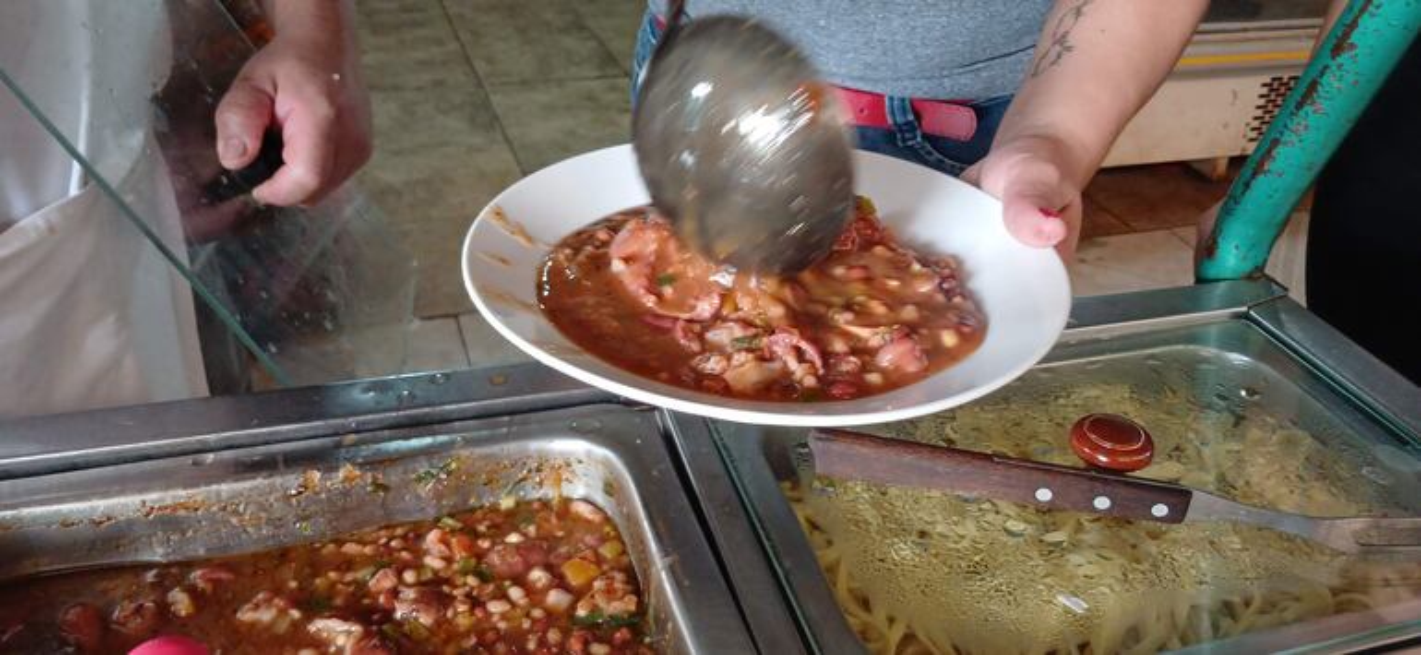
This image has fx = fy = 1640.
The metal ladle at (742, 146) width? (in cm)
8.0 centimetres.
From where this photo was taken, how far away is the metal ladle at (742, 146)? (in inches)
24.9 inches.
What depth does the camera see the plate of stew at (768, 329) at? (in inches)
26.4 inches.
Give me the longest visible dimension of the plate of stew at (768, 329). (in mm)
253 millimetres.
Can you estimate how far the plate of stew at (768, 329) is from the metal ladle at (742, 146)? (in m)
0.081 metres.
